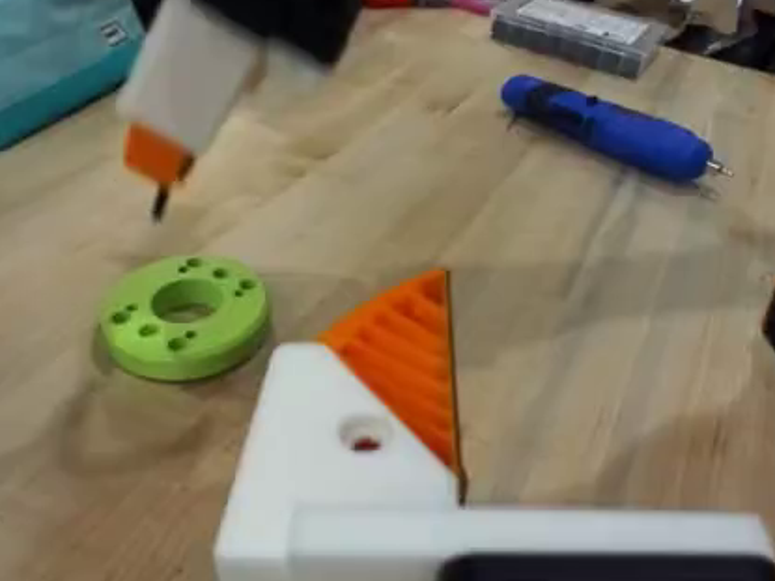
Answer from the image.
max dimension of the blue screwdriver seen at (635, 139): 22.7 cm
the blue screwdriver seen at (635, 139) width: 4.4 cm
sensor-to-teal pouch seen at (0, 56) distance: 51.0 cm
